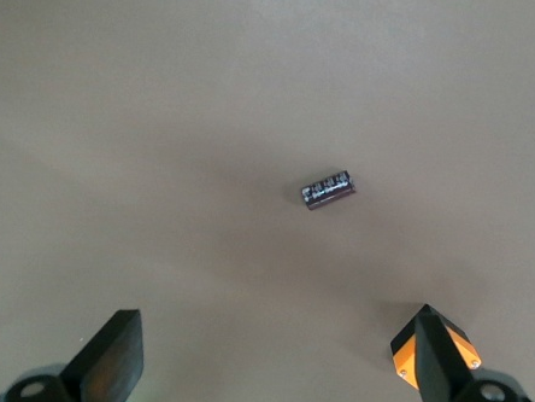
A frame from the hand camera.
Q: How far is the small black component seen at (317, 194) laterally from where the fingertips are?
A: Estimate: 1.9 cm right.
Q: What forward advance puts the fingertips level with the small black component seen at (317, 194)?
A: The small black component seen at (317, 194) is 40.2 cm ahead.
